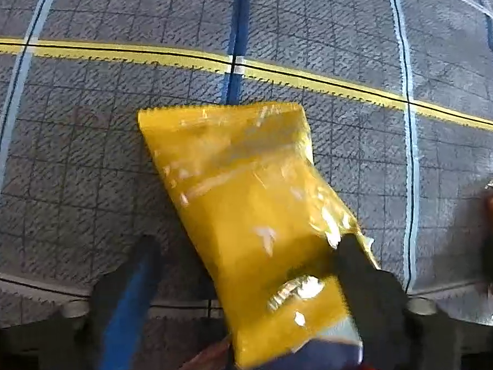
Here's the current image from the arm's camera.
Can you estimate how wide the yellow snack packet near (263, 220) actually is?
Probably around 5.2 cm.
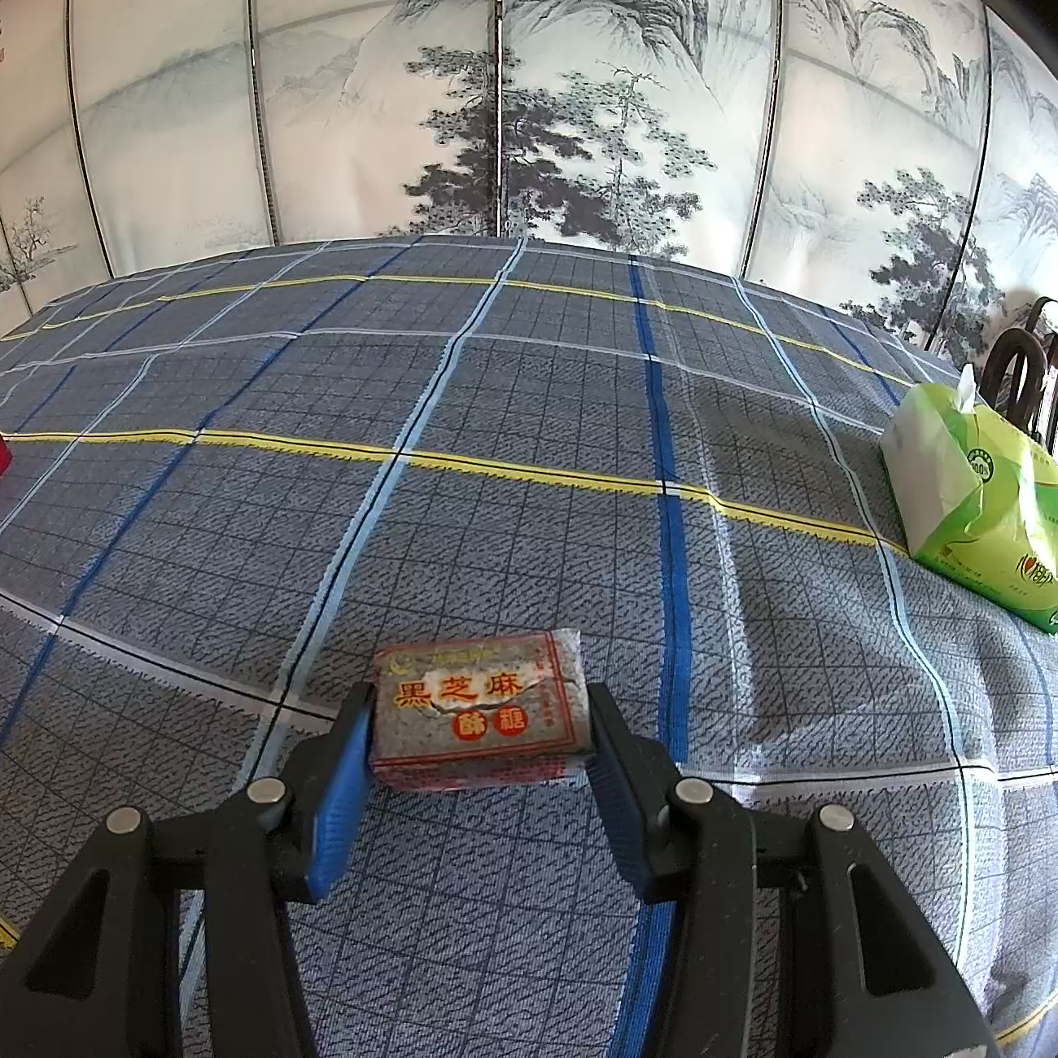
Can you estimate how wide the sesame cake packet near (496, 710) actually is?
Probably around 4.7 cm.
